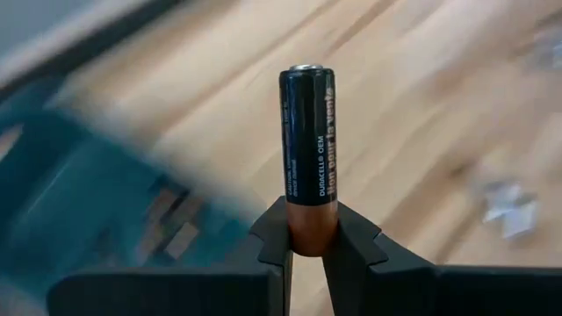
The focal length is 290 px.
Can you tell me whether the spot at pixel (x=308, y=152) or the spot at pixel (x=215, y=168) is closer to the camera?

spot at pixel (x=308, y=152)

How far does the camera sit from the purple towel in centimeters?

Purple towel not visible.

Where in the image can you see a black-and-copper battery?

(x=306, y=158)

